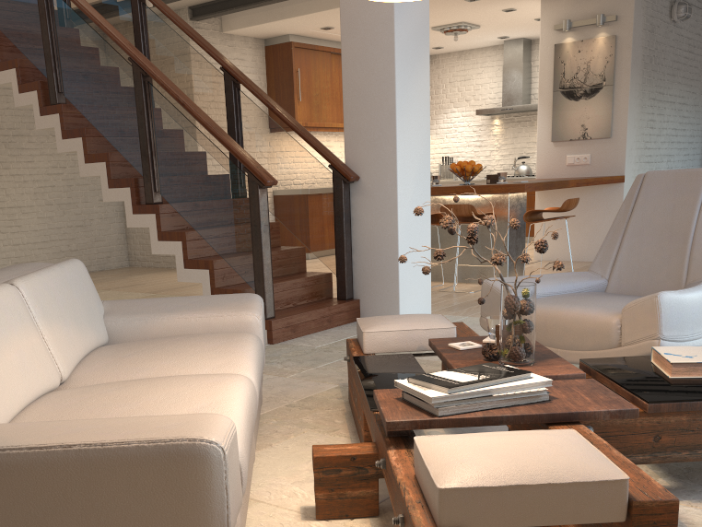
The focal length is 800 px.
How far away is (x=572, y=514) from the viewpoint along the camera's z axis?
1649mm

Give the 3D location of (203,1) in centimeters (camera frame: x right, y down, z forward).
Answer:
(-169, -293, 969)

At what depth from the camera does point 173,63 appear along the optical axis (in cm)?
685

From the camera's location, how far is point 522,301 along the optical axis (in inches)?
107

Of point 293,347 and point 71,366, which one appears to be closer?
point 71,366

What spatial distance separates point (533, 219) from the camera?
24.8 ft

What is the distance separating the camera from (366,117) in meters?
5.87

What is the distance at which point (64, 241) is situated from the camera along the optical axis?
33.7 feet

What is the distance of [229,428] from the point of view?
1.85 metres

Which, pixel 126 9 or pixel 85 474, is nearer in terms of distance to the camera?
pixel 85 474

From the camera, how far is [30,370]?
2481 mm

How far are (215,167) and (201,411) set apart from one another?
3.47 metres

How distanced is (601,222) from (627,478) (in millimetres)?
7922

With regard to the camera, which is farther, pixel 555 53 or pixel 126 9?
pixel 555 53

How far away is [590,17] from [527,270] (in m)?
2.71

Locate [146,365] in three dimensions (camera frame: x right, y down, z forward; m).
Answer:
(-0.74, 0.36, 2.87)

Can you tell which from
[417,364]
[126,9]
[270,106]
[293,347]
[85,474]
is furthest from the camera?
[126,9]

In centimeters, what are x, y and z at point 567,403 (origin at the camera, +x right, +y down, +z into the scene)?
(62, 40, 230)

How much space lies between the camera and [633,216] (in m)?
4.22

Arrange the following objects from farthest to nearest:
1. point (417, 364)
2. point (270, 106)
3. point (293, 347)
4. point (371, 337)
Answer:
1. point (270, 106)
2. point (293, 347)
3. point (371, 337)
4. point (417, 364)

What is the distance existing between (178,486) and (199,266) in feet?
13.3

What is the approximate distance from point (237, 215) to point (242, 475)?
11.5 feet

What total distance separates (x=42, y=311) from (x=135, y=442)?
1.35 m
